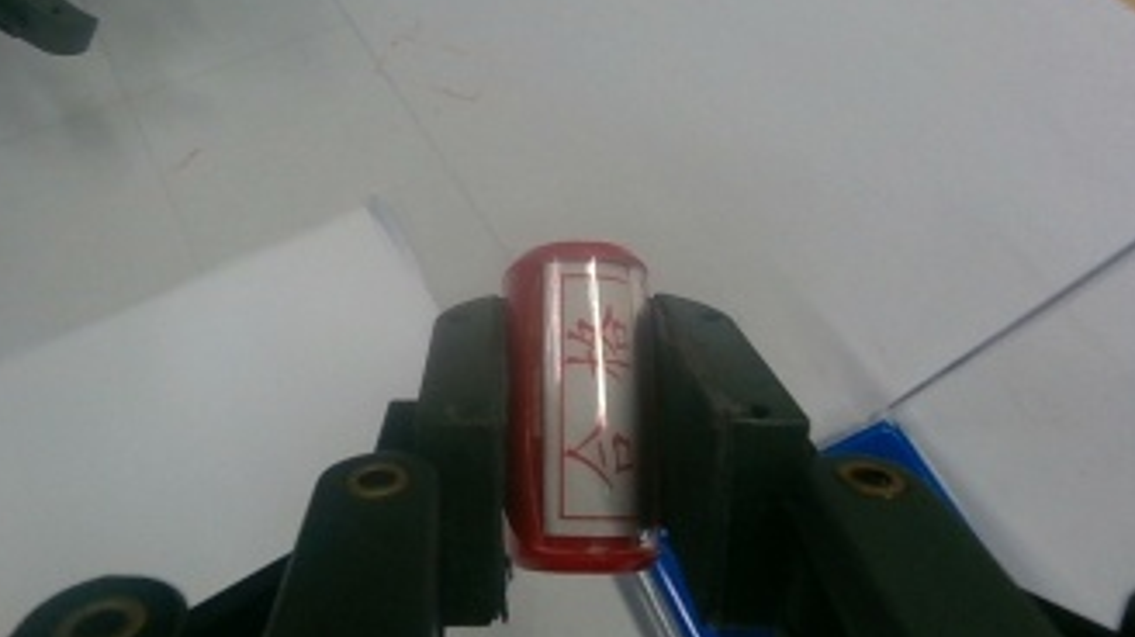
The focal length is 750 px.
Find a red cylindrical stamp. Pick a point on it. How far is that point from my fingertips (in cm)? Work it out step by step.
Where the fingertips would meet: at (569, 375), depth ≈ 11.2 cm
Red cylindrical stamp: at (576, 282), depth ≈ 10.4 cm
Forward = object depth - fingertip depth = 10.4 - 11.2 = -0.8 cm
Right of the fingertips ≈ 0.0 cm
Down from the fingertips ≈ -1.3 cm
Distance = sqrt(forward^2 + right^2 + down^2) = sqrt((-0.8)^2 + 0.0^2 + (-1.3)^2) = 1.5 cm
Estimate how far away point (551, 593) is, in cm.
20.0
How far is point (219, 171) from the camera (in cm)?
26.9
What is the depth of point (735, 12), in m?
0.314
